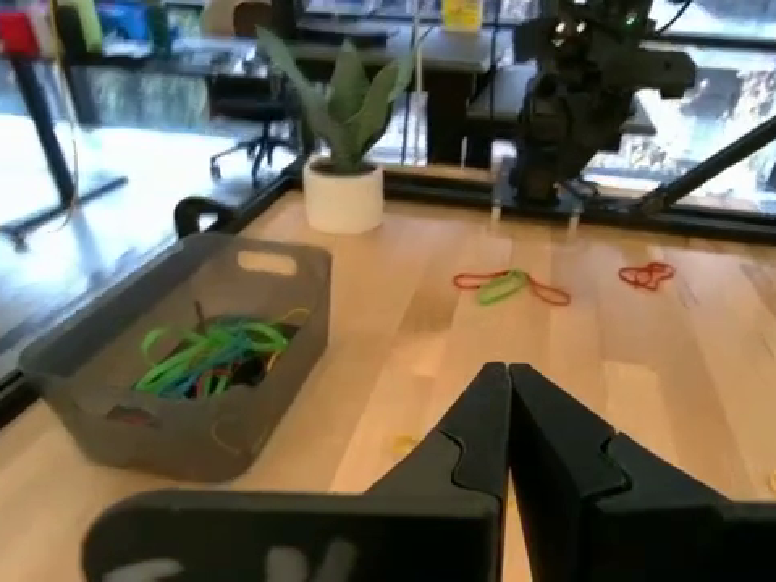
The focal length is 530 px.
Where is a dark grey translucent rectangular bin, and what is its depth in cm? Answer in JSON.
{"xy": [196, 438], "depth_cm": 31.3}
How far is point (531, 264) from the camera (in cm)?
62.4
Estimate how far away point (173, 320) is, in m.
0.453
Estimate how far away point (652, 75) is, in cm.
41.0
